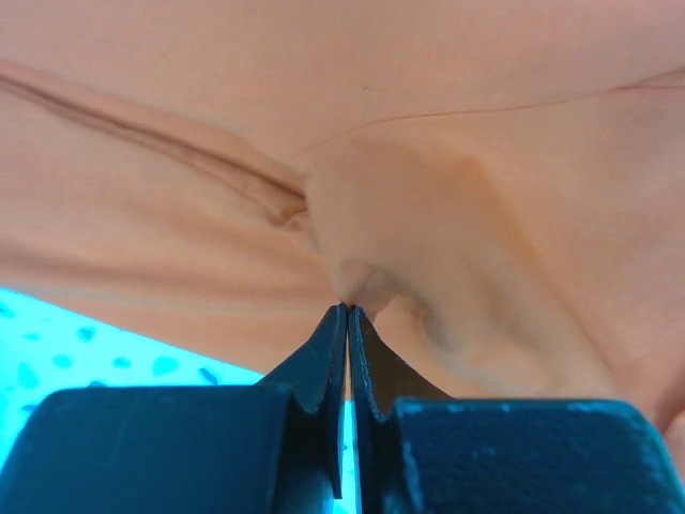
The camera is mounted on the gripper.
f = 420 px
[request] Give me the range from the camera to point (468, 167).
[reply] about 14.7 centimeters
[request] What is the Euclidean distance between point (334, 53) and point (506, 179)?
[reply] about 7.2 centimeters
[request] When you look at this picture and think about how far things are from the camera, which would you say is nearer, point (572, 175) or point (1, 291)?
[reply] point (572, 175)
[request] With point (506, 179) as zero, what's the depth of point (230, 244)?
[reply] about 3.0 centimeters
[request] Which would the camera see as farther away: point (537, 236) or point (334, 53)?
[reply] point (537, 236)
[request] Can you measure point (572, 175) to point (468, 167)?
[reply] about 3.5 centimeters
[request] how far away is point (537, 236) from point (230, 244)
[reply] about 12.2 centimeters
